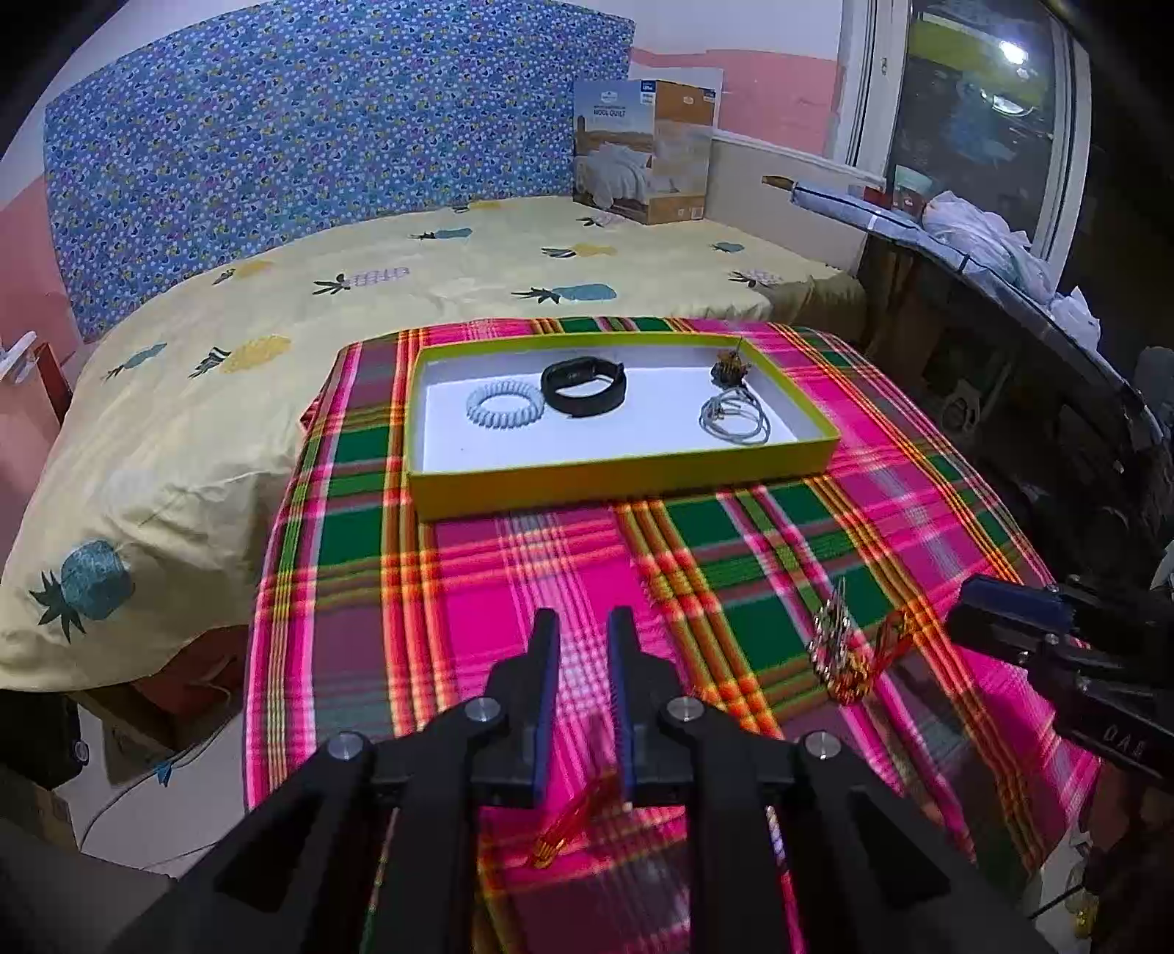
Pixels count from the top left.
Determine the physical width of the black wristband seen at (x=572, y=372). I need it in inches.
2.4 in.
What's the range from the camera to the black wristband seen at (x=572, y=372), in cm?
33.3 cm.
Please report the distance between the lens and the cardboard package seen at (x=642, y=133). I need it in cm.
102.6 cm.
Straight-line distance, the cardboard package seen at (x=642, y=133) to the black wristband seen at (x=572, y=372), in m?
1.256 m.
